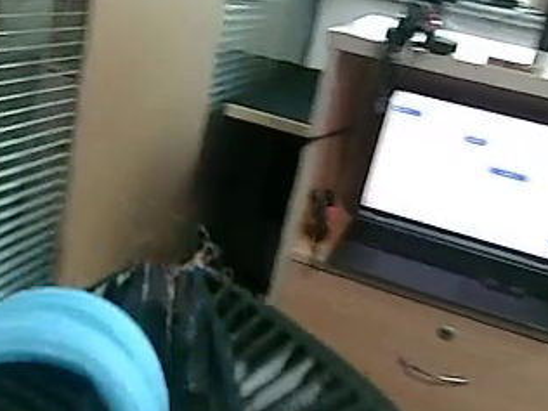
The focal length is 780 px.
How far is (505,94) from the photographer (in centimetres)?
138.1

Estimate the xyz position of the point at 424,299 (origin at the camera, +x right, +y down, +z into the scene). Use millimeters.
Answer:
(238, 149, 1281)

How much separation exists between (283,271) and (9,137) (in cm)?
50.4

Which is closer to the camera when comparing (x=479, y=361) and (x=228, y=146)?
(x=479, y=361)

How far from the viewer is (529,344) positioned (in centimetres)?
124.9

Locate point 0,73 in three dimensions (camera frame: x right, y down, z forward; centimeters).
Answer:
(-38.3, -18.5, 106.7)

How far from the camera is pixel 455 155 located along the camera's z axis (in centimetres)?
141.7

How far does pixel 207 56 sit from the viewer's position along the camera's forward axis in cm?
163.7

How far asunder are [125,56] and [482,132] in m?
0.639

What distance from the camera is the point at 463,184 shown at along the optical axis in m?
1.426

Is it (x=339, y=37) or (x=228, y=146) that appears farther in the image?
(x=228, y=146)

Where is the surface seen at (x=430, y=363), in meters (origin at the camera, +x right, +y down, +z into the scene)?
(0.252, 0.254, 1.304)

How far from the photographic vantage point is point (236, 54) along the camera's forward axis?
177.7cm

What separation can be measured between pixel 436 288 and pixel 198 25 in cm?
69.6

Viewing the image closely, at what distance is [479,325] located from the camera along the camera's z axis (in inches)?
49.80

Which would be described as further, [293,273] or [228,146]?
[228,146]

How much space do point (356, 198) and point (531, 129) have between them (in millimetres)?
326

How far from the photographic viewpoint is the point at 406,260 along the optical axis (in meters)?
1.403

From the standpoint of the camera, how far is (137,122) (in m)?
1.438

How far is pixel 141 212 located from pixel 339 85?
0.497 metres

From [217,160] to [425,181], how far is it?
571 millimetres
